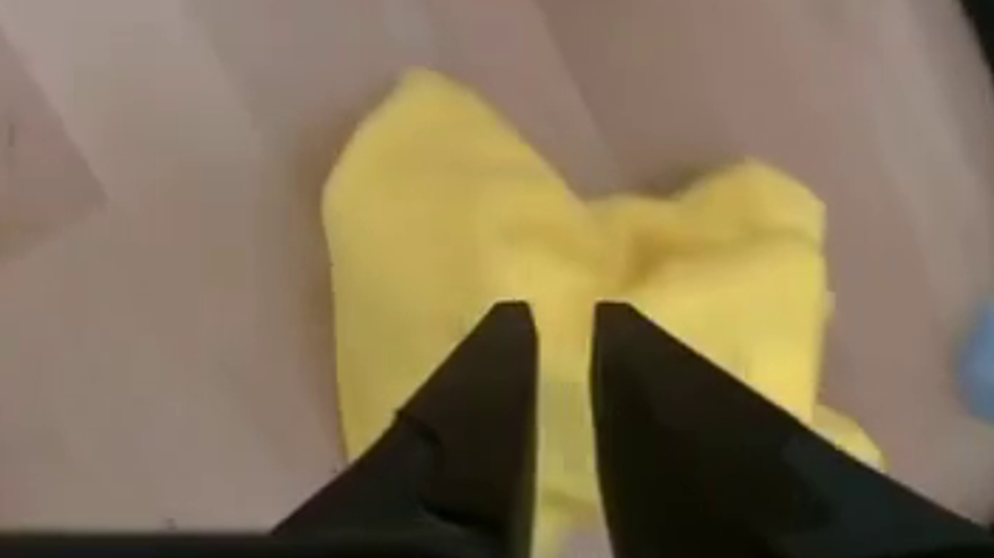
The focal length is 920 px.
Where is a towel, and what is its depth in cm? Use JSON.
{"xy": [463, 228], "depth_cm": 22.2}
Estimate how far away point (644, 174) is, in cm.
31.1
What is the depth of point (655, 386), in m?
0.08
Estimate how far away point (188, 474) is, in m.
0.27
